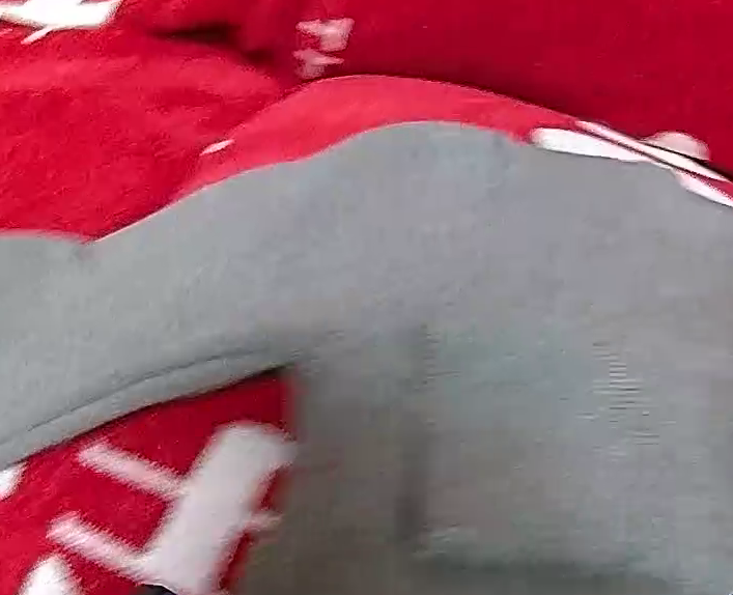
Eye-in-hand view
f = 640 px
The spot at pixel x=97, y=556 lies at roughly 0.156 m from the camera.
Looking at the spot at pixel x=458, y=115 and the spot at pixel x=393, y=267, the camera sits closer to the spot at pixel x=393, y=267.
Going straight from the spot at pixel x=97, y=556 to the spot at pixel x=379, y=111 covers 0.287 m.
